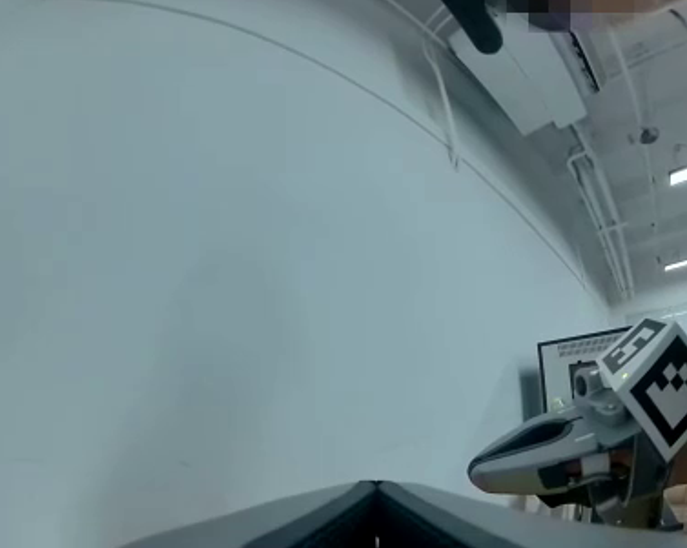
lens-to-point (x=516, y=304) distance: 103.7 cm
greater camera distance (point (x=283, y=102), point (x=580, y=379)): point (x=283, y=102)
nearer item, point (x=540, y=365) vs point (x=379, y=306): point (x=379, y=306)
